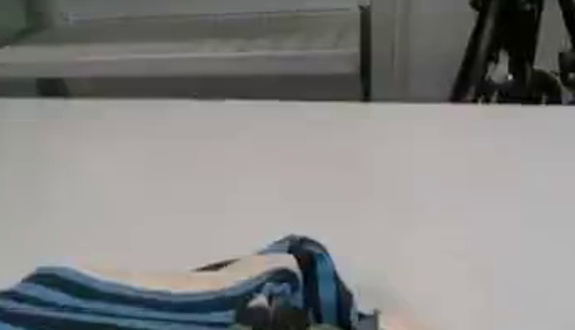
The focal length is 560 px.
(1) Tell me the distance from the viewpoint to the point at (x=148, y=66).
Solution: 108.3 cm
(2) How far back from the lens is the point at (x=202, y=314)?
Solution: 24.7 cm
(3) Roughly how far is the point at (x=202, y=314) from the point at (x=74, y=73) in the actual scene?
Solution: 101.0 cm
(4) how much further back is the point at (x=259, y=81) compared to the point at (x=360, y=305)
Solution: 111.8 cm
